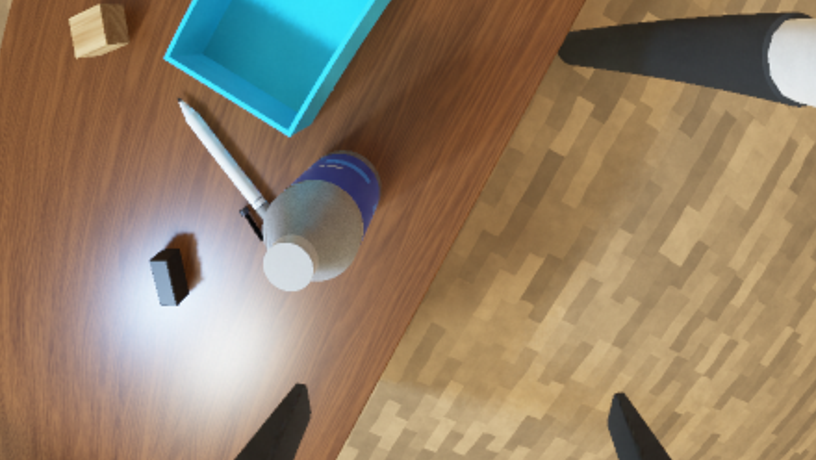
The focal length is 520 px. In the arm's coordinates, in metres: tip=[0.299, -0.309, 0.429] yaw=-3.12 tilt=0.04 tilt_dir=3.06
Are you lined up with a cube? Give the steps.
Cube: at (99, 30)
Going straight down, the gripper lands at: (449, 131)
Error right in the picture ≈ -0.302 m
Error up in the picture ≈ 0.112 m
Picture right, in the arm's axes = (cos(yaw), sin(yaw)) = (cos(-3.12), sin(-3.12)) = (-1.000, -0.022)
Picture up, in the arm's axes = (-sin(yaw), cos(yaw)) = (0.022, -1.000)
Move = error right · picture right + error up · picture up = -0.302 · (-1.000, -0.022) + 0.112 · (0.022, -1.000) = (0.304, -0.105) m
Target = tip + move = (0.299, -0.309) + (0.304, -0.105) = (0.603, -0.414) m
Distance to move = √(0.304² + (-0.105)²) = 0.322 m
Lined up (within 0.02 m)? 0.322 ≥ 0.02, so no
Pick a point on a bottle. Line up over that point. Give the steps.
Bottle: at (319, 221)
Going straight down, the gripper lands at: (449, 131)
Error right in the picture ≈ -0.079 m
Error up in the picture ≈ -0.032 m
Picture right, in the arm's axes = (cos(yaw), sin(yaw)) = (cos(-3.12), sin(-3.12)) = (-1.000, -0.022)
Picture up, in the arm's axes = (-sin(yaw), cos(yaw)) = (0.022, -1.000)
Move = error right · picture right + error up · picture up = -0.079 · (-1.000, -0.022) + (-0.032) · (0.022, -1.000) = (0.078, 0.034) m
Target = tip + move = (0.299, -0.309) + (0.078, 0.034) = (0.377, -0.275) m
Distance to move = √(0.078² + 0.034²) = 0.085 m
Already lined up (within 0.02 m)? 0.085 ≥ 0.02, so no
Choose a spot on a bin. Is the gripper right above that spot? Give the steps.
Bin: at (280, 15)
Going straight down, the gripper lands at: (449, 131)
Error right in the picture ≈ -0.141 m
Error up in the picture ≈ 0.103 m
Picture right, in the arm's axes = (cos(yaw), sin(yaw)) = (cos(-3.12), sin(-3.12)) = (-1.000, -0.022)
Picture up, in the arm's axes = (-sin(yaw), cos(yaw)) = (0.022, -1.000)
Move = error right · picture right + error up · picture up = -0.141 · (-1.000, -0.022) + 0.103 · (0.022, -1.000) = (0.143, -0.100) m
Target = tip + move = (0.299, -0.309) + (0.143, -0.100) = (0.442, -0.409) m
Distance to move = √(0.143² + (-0.100)²) = 0.174 m
Lined up (within 0.02 m)? 0.174 ≥ 0.02, so no
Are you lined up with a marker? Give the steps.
Marker: at (225, 158)
Going straight down, the gripper lands at: (449, 131)
Error right in the picture ≈ -0.196 m
Error up in the picture ≈ -0.017 m
Picture right, in the arm's axes = (cos(yaw), sin(yaw)) = (cos(-3.12), sin(-3.12)) = (-1.000, -0.022)
Picture up, in the arm's axes = (-sin(yaw), cos(yaw)) = (0.022, -1.000)
Move = error right · picture right + error up · picture up = -0.196 · (-1.000, -0.022) + (-0.017) · (0.022, -1.000) = (0.196, 0.021) m
Target = tip + move = (0.299, -0.309) + (0.196, 0.021) = (0.495, -0.288) m
Distance to move = √(0.196² + 0.021²) = 0.197 m
Lined up (within 0.02 m)? 0.197 ≥ 0.02, so no
